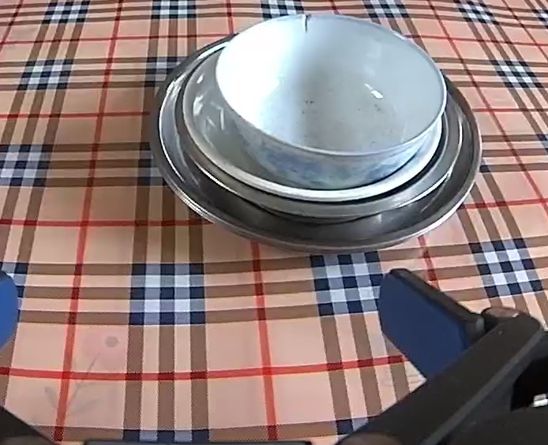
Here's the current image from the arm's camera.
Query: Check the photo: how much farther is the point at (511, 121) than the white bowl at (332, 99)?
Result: ~9.7cm
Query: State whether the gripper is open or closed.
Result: The gripper is open, with a wide gap between its jaws.
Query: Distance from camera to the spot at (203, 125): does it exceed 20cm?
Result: yes
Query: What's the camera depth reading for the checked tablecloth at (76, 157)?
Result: ~37.9cm
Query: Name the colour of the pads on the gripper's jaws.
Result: The pads are dark blue.
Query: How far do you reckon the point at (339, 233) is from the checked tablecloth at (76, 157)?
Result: ~18.4cm
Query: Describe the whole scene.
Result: A stack of round dishes sits on a plaid cloth, with a pale bowl on top and shiny metal dishes beneath it. Parts of a dark gripper with blue pads show at the lower left and right edges of the photo.
